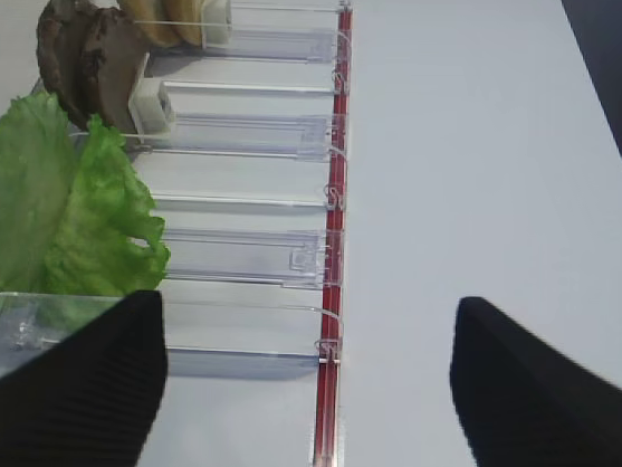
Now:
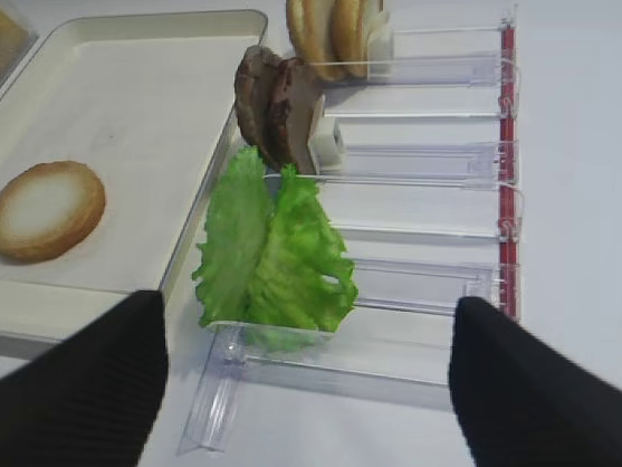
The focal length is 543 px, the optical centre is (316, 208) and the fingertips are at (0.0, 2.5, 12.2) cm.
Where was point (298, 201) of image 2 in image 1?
[101, 153]
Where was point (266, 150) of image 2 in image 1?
[74, 105]
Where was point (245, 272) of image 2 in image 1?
[39, 239]
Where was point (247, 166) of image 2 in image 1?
[41, 113]
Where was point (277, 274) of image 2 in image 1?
[78, 239]
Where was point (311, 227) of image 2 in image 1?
[115, 182]
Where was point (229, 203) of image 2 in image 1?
[12, 151]
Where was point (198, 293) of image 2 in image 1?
out of view
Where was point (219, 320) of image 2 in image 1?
[2, 291]
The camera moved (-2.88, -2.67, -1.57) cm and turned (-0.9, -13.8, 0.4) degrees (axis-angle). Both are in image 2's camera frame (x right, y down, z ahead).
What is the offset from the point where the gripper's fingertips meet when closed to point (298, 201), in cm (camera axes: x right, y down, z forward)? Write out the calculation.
Match in image 1: (101, 153)
Lens distortion: small
With the camera's turn undone = (101, 153) rotated by (0.9, 13.8, -0.4) degrees = (241, 149)
Shift in x = 241 − 298 = -57 px
Pixels from centre = 241 − 316 = -75 px
Depth = (focal length × move right − pixels from centre × move ahead) / shift = (543 × (-2.88) − (-75) × (-1.57)) / (-57) = (-1563.84 − 117.75) / (-57) = -1681.59 / (-57) = 29.5 cm
Right of the camera = (x − centre x) × depth / focal length = (298 − 316) × 29.5 / 543 = -1.0 cm
Down from the camera = (y − centre y) × depth / focal length = (201 − 208) × 29.5 / 543 = -0.4 cm
From the fingertips = (right, down, depth) − fingertips = (-1.0, -0.4, 29.5) − (0.0, 2.5, 12.2) = (-1.0, -2.9, 17.3) cm
If I closed now, would that point be between the fingertips? no
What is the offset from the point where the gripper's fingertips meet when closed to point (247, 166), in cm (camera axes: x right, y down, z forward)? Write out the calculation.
Match in image 1: (41, 113)
Lens distortion: small
With the camera's turn undone = (41, 113) rotated by (0.9, 13.8, -0.4) degrees = (189, 114)
Shift in x = 189 − 247 = -58 px
Pixels from centre = 189 − 316 = -127 px
Depth = (focal length × move right − pixels from centre × move ahead) / shift = (543 × (-2.88) − (-127) × (-1.57)) / (-58) = (-1563.84 − 199.39) / (-58) = -1763.23 / (-58) = 30.4 cm
Right of the camera = (x − centre x) × depth / focal length = (247 − 316) × 30.4 / 543 = -3.9 cm
Down from the camera = (y − centre y) × depth / focal length = (166 − 208) × 30.4 / 543 = -2.4 cm
From the fingertips = (right, down, depth) − fingertips = (-3.9, -2.4, 30.4) − (0.0, 2.5, 12.2) = (-3.9, -4.9, 18.2) cm
If I closed now, would that point be between the fingertips? no
